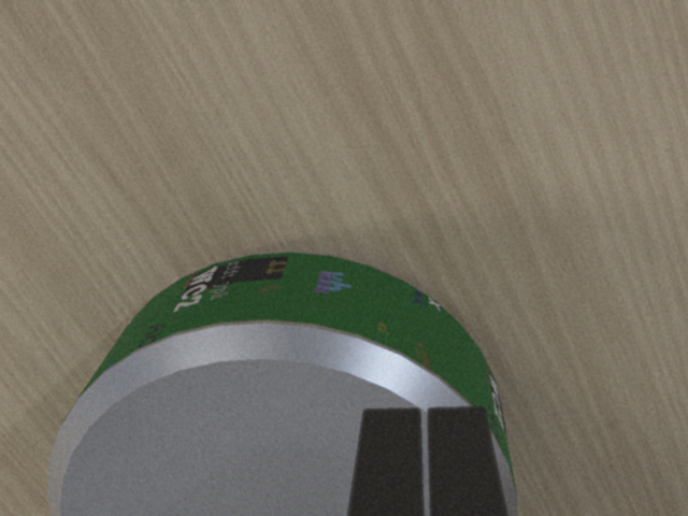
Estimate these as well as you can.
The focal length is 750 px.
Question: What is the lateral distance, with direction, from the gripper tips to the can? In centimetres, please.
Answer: 2.5cm to the left

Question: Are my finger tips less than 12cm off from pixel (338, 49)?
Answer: yes

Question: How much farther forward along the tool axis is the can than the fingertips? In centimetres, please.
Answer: 1.9cm

